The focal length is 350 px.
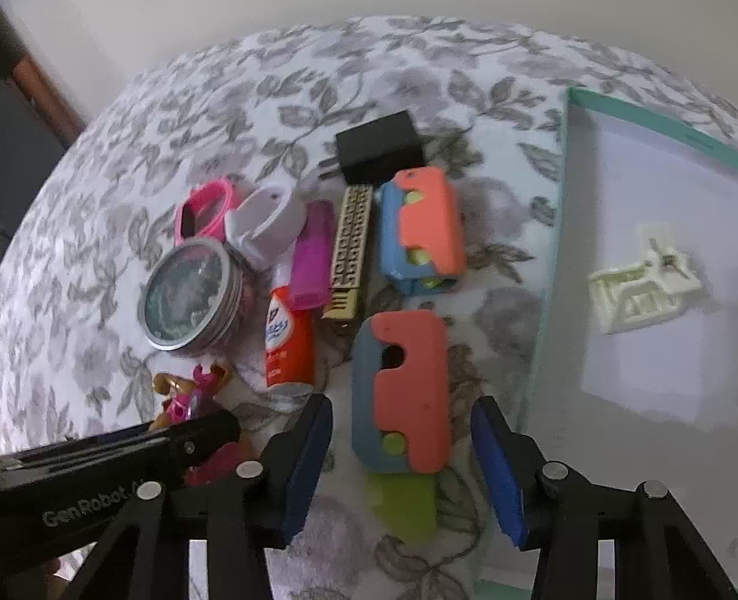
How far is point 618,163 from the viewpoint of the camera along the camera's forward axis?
0.181 metres

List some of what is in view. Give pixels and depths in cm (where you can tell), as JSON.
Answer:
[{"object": "teal-rimmed tray", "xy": [550, 272]}, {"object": "white clip", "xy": [642, 286], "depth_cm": 11.6}]

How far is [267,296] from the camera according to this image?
0.198 metres

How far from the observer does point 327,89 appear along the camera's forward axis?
281mm

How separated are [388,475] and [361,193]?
5.68 inches

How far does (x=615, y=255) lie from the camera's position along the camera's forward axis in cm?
15.7

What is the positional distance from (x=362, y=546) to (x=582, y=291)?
163 millimetres

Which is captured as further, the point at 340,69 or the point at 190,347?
the point at 340,69

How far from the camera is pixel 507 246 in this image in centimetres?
17.8

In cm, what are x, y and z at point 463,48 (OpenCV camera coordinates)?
(8.6, -24.8, 27.4)

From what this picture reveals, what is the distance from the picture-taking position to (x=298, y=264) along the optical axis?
0.575 ft

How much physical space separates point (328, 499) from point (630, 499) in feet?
0.422

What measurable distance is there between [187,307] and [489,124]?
0.229 m

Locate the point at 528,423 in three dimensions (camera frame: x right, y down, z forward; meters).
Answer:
(0.070, 0.054, 0.137)

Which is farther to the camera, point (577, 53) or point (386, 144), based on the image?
point (577, 53)

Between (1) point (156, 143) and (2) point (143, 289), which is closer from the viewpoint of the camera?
(2) point (143, 289)

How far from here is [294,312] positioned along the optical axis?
16.7 centimetres

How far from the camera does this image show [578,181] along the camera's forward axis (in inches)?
7.14
